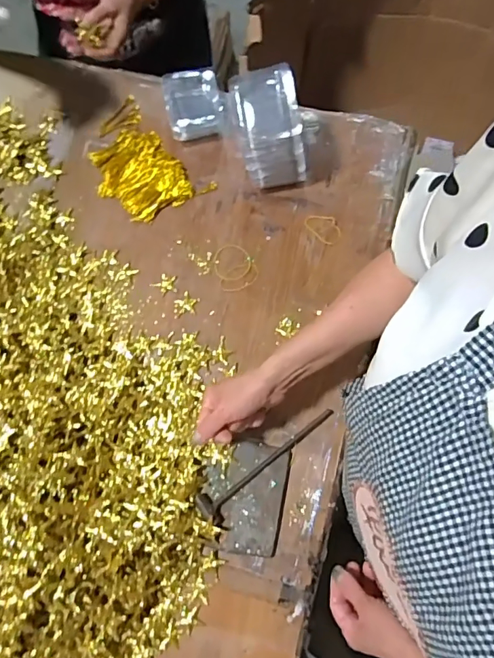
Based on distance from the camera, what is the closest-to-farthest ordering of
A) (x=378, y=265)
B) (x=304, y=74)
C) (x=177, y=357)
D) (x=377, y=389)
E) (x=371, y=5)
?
1. (x=377, y=389)
2. (x=378, y=265)
3. (x=177, y=357)
4. (x=371, y=5)
5. (x=304, y=74)

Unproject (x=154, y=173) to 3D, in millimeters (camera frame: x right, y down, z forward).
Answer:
(-140, -236, 716)

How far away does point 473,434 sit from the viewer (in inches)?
9.13

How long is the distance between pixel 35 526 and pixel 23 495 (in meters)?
0.04

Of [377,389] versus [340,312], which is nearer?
[377,389]

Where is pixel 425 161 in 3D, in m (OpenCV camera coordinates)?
(0.545, -0.513, 1.437)

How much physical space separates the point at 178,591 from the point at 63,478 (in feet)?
0.64

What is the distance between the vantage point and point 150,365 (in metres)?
0.65

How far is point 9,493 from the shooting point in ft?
1.73

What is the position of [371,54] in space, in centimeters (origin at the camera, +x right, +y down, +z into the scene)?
(33.2, -73.3, 125.0)

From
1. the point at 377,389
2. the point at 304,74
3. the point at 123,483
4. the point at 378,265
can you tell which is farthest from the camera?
the point at 304,74

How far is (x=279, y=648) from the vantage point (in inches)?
22.15

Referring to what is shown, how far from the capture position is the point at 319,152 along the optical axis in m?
0.72

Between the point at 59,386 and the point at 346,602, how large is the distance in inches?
16.67

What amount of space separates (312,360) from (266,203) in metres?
0.30

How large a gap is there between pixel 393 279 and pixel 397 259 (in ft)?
0.18

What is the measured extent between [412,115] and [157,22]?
0.88 m

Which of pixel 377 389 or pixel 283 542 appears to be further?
pixel 283 542

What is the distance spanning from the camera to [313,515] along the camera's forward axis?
59.7cm

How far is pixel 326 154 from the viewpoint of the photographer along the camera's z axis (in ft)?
2.36

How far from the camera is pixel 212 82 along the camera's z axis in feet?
2.41

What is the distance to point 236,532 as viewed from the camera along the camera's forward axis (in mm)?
581

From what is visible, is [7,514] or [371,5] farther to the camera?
[371,5]
